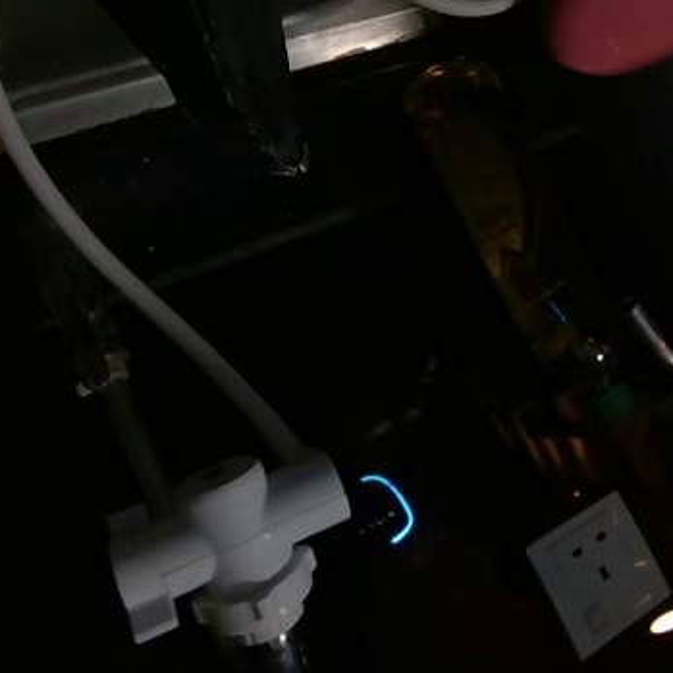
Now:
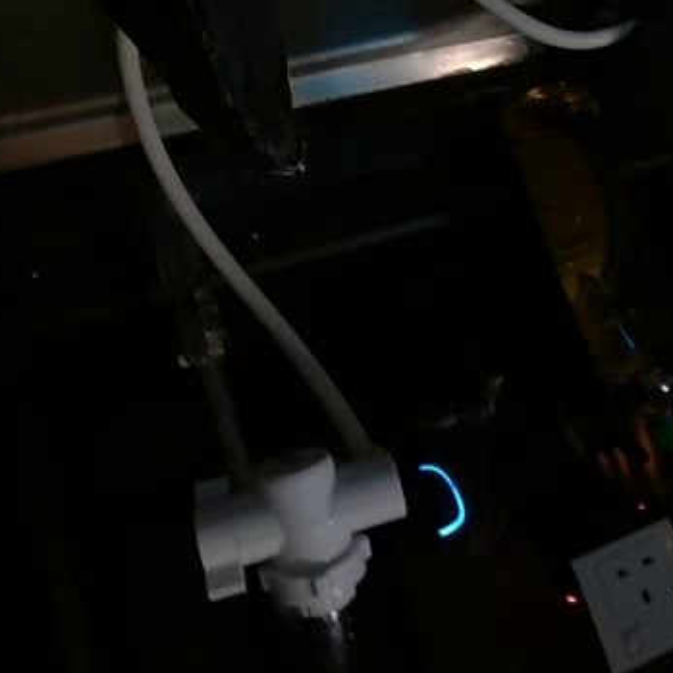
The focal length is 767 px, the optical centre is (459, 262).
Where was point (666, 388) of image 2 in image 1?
[601, 357]
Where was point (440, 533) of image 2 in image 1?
[392, 540]
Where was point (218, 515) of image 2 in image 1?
[138, 547]
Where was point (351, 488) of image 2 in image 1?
[287, 496]
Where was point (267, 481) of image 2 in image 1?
[190, 501]
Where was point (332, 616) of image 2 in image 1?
[280, 639]
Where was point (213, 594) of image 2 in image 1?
[140, 637]
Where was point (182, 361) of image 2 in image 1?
[81, 389]
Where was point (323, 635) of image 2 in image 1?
[272, 663]
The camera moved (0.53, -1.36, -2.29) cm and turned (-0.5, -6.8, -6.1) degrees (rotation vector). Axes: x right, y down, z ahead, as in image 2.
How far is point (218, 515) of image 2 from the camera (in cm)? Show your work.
Match in image 1: (138, 547)
Lens distortion: small
Without the rotation = (138, 547) rotated by (0.5, 6.8, 6.1) degrees = (215, 498)
Parallax in y = 498 − 515 = -17 px
Pixels from centre = 498 − 262 = 236 px
Depth = (focal length × move down − pixels from centre × move ahead) / parallax = (767 × (-1.36) − 236 × (-2.29)) / (-17) = (-1043.12 − (-540.44)) / (-17) = -502.68 / (-17) = 29.6 cm
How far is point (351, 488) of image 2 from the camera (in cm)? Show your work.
Match in image 1: (287, 496)
Lens distortion: small
Without the rotation = (287, 496) rotated by (0.5, 6.8, 6.1) degrees = (358, 470)
Parallax in y = 470 − 488 = -18 px
Pixels from centre = 470 − 262 = 208 px
Depth = (focal length × move down − pixels from centre × move ahead) / parallax = (767 × (-1.36) − 208 × (-2.29)) / (-18) = (-1043.12 − (-476.32)) / (-18) = -566.8 / (-18) = 31.5 cm
